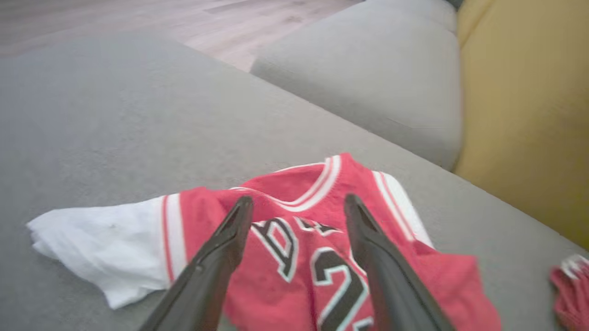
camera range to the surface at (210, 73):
402 millimeters.
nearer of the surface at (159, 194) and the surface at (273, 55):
The surface at (159, 194).
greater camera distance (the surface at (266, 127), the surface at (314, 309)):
The surface at (266, 127).
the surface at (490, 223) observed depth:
303 millimeters.
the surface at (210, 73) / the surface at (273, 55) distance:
237 millimeters.
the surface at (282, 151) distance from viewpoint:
295 millimeters.
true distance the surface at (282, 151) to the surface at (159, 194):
148 millimeters.
